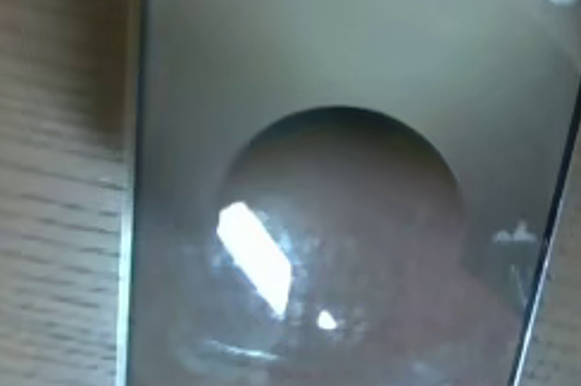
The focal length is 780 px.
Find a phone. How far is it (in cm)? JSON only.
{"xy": [365, 63], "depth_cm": 12.9}
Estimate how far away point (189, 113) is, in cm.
13.2
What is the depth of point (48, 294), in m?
0.154
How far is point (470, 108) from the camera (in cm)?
13.2
